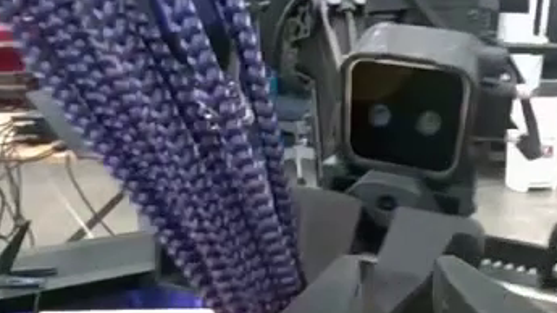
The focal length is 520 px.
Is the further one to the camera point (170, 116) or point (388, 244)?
point (388, 244)

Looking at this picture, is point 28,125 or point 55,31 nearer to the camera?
point 55,31

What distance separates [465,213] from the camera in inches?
7.61

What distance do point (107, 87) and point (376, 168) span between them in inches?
5.44

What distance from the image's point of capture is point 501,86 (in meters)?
0.180

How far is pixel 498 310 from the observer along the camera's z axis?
7.3 cm

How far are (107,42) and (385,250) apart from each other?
0.111m

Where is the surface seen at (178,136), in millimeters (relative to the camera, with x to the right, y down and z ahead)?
(-15, -3, 82)

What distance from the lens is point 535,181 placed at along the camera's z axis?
11.716ft

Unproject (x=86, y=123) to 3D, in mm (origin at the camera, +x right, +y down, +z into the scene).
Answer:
(-27, -5, 80)

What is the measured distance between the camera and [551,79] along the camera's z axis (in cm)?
499.4

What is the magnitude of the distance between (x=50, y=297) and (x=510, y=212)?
9.567 ft

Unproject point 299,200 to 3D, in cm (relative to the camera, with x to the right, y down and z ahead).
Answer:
(0.7, 1.5, 17.8)

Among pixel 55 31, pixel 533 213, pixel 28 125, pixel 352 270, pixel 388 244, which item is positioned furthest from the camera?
pixel 533 213

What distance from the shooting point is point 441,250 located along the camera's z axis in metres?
0.157

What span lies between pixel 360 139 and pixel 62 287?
110.3 centimetres

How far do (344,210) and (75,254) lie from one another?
1248 mm

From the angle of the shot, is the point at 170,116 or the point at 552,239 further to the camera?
the point at 552,239

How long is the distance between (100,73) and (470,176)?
15.1 cm

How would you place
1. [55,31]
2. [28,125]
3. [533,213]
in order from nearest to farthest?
[55,31] < [28,125] < [533,213]

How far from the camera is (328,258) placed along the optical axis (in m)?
0.162

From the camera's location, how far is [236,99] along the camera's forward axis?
8.2 cm

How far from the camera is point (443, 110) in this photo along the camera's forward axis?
0.183m
